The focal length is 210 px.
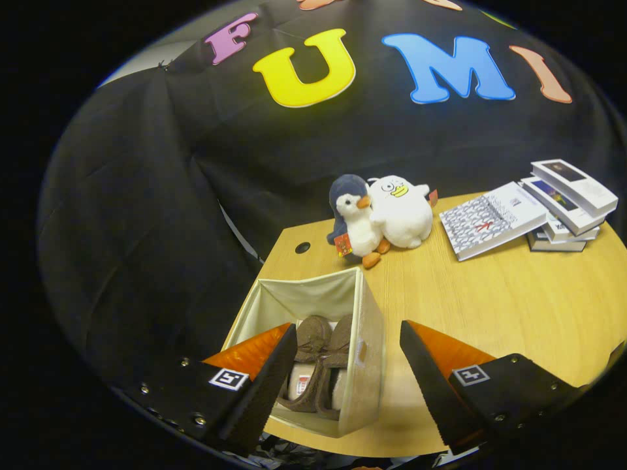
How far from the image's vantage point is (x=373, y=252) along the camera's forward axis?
0.49 meters

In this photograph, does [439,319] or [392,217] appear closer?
[439,319]

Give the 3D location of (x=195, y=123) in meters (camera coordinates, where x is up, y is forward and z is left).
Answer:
(0.523, 0.670, 0.511)

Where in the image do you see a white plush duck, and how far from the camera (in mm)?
(400, 209), 440 mm

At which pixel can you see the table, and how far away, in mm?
(511, 307), 235 mm

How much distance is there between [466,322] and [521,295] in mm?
129

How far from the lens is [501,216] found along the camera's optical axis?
337mm

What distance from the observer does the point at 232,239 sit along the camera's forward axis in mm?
947

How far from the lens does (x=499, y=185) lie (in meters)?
0.47

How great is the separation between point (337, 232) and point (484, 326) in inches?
14.98

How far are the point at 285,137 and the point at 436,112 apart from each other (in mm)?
467

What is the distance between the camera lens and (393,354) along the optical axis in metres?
0.30

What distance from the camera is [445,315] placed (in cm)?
31.0

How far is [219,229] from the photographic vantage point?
89.1 cm

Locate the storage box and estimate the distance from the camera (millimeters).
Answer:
(364, 365), 203 millimeters

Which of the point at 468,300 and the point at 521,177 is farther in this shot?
the point at 521,177

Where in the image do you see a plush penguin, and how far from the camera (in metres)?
(352,219), 0.466 metres

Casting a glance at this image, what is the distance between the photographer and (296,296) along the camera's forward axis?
350mm

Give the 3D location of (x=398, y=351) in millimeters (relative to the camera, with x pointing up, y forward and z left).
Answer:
(-234, 300, -139)

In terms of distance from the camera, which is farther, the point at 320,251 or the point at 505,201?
the point at 320,251

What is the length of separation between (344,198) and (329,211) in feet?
1.14
